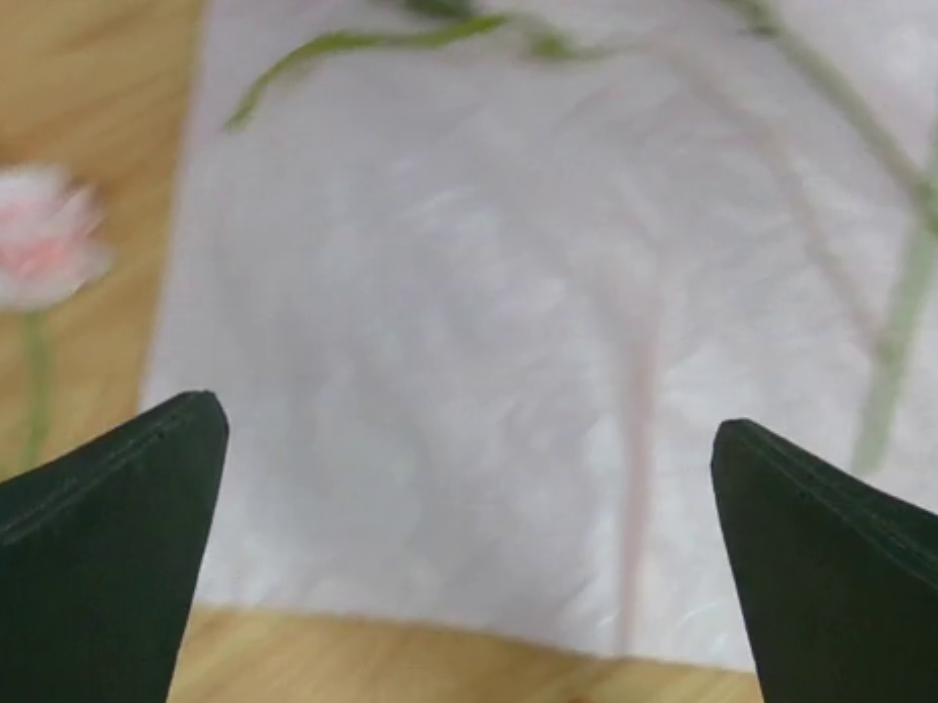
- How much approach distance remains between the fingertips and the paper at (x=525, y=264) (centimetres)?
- 22.7 cm in the pointing direction.
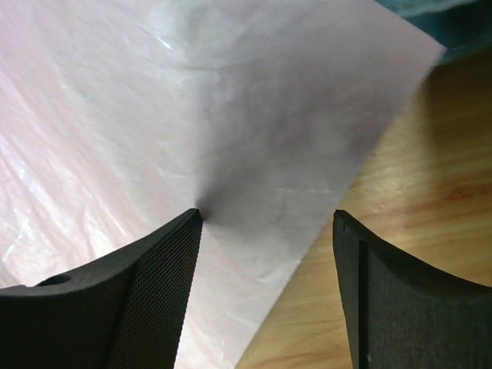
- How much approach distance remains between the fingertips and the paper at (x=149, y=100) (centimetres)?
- 7.0 cm in the pointing direction.
